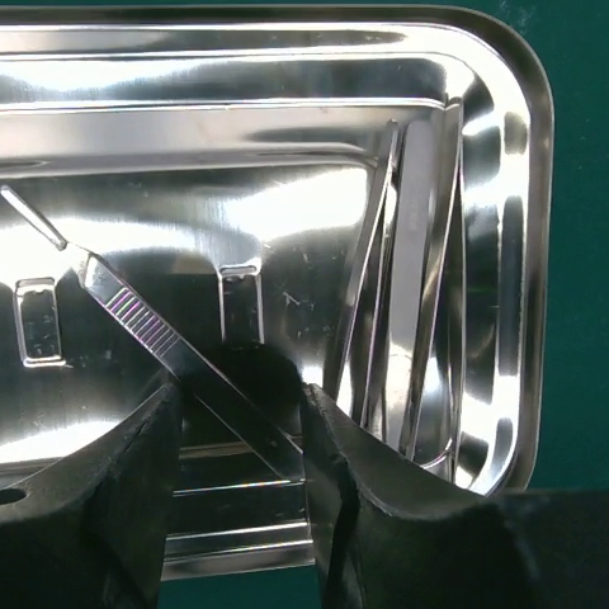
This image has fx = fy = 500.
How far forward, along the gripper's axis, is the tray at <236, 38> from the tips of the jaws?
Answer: 6.7 centimeters
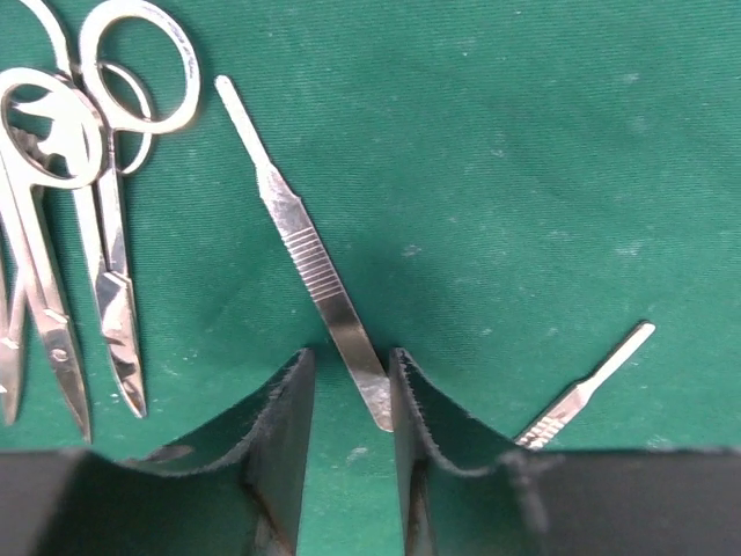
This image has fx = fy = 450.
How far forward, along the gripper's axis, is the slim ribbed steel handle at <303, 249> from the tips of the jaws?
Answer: 1.1 centimeters
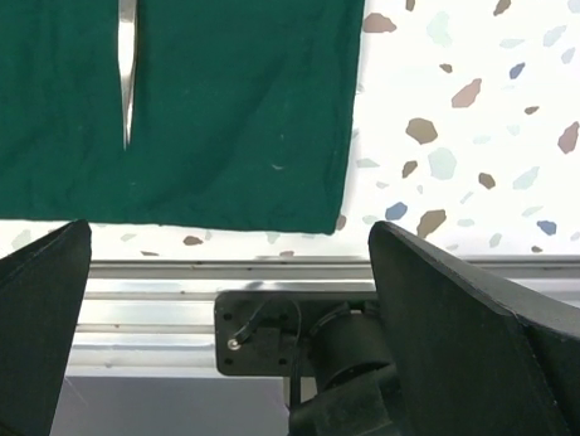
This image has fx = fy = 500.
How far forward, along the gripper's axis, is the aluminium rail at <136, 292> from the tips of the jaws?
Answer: 8.4 centimeters
